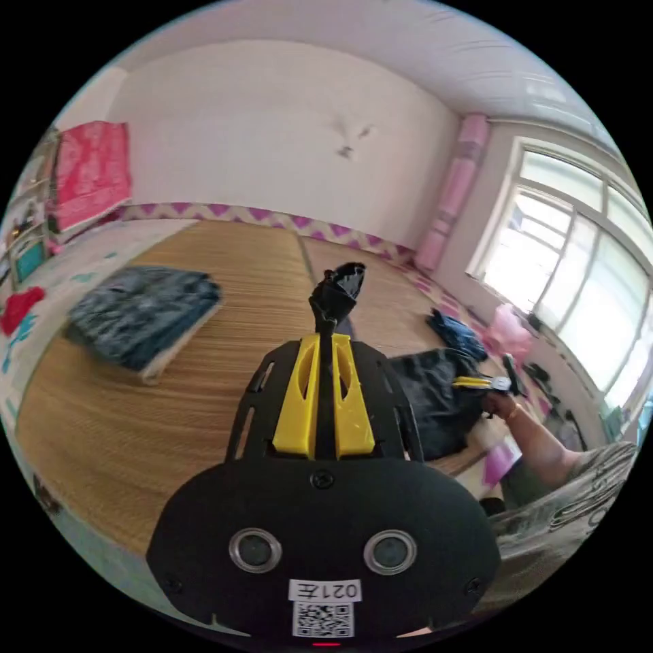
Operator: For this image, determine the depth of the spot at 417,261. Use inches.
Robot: approx. 91.2 in
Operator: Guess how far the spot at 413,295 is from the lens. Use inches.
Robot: approx. 56.0 in
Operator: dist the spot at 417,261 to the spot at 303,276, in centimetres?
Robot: approx. 195.4 cm
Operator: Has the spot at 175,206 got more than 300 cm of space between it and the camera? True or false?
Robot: false
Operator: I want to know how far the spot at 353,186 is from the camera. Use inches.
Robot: approx. 70.3 in
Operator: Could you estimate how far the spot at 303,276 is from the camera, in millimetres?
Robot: approx. 1032 mm
